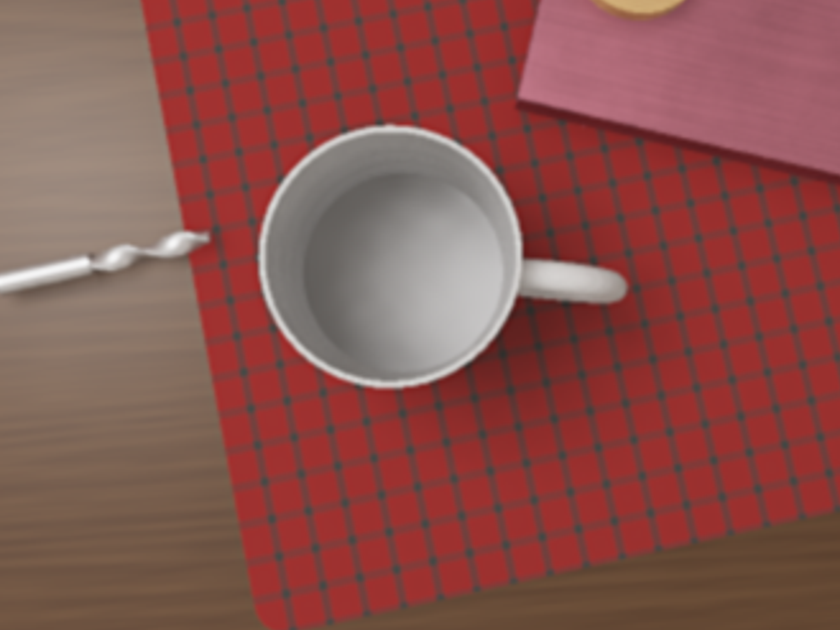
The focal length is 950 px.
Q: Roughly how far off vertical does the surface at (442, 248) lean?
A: around 90°
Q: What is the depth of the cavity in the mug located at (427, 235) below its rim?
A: around 0.080 metres
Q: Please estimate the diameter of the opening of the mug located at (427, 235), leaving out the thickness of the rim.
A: around 0.081 metres
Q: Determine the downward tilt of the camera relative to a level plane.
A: around 88°
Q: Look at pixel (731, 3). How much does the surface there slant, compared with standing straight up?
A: around 90°
